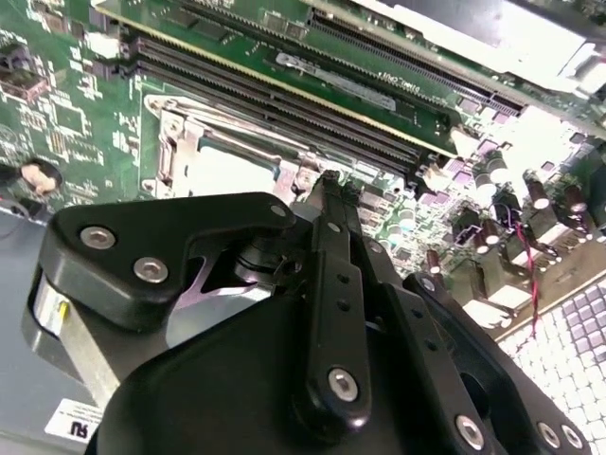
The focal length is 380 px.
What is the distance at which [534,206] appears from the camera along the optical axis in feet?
0.553

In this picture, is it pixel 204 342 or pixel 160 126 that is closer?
pixel 204 342

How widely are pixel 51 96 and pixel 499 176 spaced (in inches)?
8.65

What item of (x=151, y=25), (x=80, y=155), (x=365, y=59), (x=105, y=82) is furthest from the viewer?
(x=80, y=155)

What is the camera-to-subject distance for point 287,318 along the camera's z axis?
8.1 cm

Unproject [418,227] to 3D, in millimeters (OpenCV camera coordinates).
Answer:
(64, 1, 205)

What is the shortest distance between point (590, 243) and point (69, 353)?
200 millimetres

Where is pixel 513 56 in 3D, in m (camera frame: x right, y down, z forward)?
(0.043, -0.034, 0.076)

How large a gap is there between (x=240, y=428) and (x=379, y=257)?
7.8 cm

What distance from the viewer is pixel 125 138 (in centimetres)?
19.8

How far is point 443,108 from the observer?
0.505 feet

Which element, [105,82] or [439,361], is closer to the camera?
[439,361]

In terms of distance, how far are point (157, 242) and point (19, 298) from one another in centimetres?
19.8

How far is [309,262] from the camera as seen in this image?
0.327 ft

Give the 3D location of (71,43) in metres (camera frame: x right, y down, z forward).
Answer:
(-0.103, -0.081, 0.166)

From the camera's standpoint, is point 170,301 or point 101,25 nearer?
point 170,301

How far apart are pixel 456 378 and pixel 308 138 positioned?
0.412 ft

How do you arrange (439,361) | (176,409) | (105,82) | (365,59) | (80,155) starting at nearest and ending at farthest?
1. (176,409)
2. (439,361)
3. (365,59)
4. (105,82)
5. (80,155)

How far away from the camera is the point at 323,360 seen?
0.211 feet

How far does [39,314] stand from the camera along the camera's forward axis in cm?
7.7

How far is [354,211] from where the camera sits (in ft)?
0.476

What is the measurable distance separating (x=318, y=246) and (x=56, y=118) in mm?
173

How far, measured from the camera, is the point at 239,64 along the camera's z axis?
12.6 cm
